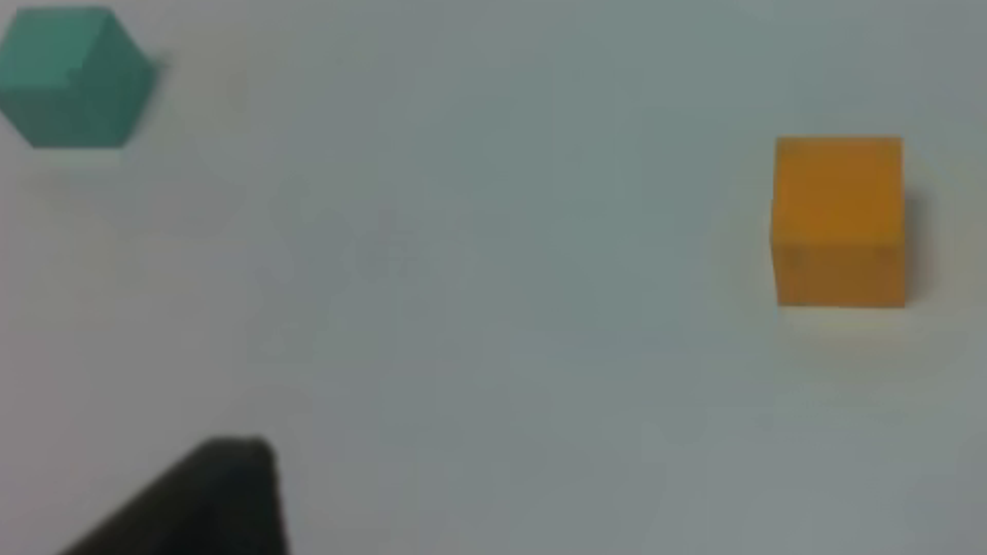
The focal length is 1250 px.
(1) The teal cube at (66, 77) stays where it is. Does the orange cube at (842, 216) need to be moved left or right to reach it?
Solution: Left
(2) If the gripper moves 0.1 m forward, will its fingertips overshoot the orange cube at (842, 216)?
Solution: Nope
